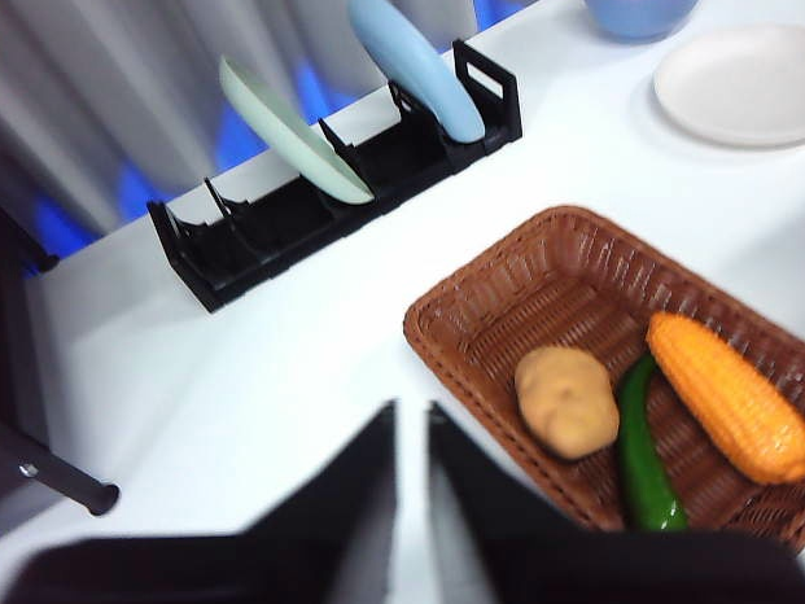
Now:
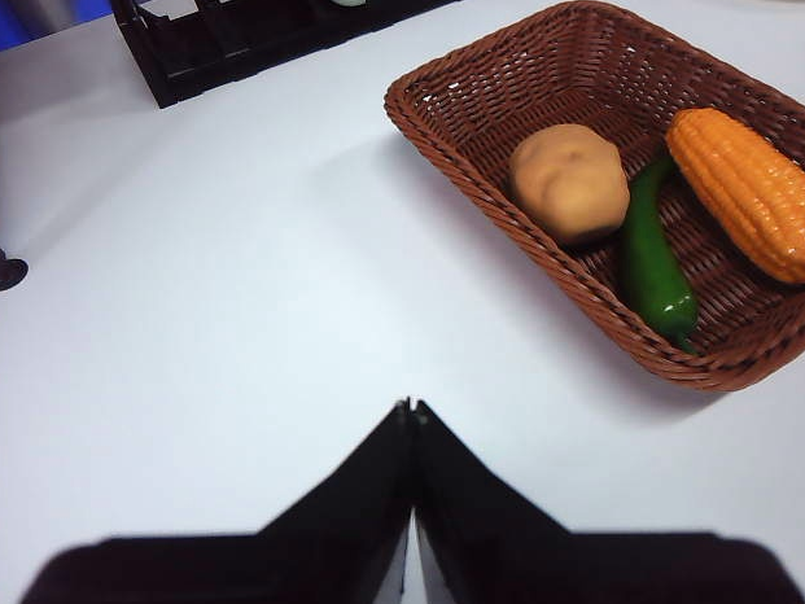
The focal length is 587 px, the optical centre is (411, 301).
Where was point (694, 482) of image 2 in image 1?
out of view
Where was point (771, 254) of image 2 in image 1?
[746, 462]
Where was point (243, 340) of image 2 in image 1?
hidden
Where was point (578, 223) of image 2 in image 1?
[577, 451]
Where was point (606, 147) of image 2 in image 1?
[593, 375]
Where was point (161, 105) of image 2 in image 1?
[210, 310]
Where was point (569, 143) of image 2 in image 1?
[562, 378]
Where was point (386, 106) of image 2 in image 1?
[406, 334]
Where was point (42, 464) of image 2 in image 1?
out of view
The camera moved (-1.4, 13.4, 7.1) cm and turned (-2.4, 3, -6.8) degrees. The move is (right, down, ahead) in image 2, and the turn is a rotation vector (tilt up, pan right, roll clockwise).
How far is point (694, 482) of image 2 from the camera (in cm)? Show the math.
Same point in image 1: out of view, so can't triangulate
Depth ≈ 29.0 cm
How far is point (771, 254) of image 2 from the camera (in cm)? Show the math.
Same point in image 1: (746, 462)
Lens distortion: small
Corrected for the turn = (746, 462) rotated by (2.4, -3, 6.8) degrees = (684, 467)
Parallax in y = 467 - 254 = 213 px
Pixels from centre = 467 - 301 = 166 px
Depth = (focal length · move down - pixels from centre · move ahead) / parallax = (587 · 13.4 - 166 · 7.1) / 213 = (7865.8 - 1178.6) / 213 = 6687.2 / 213 = 31.4 cm
